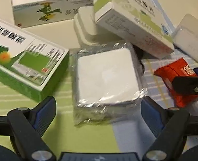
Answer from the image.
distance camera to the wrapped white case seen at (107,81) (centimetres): 18
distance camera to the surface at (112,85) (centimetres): 18
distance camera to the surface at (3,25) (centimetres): 20
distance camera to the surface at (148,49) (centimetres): 23
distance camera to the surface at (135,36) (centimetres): 20
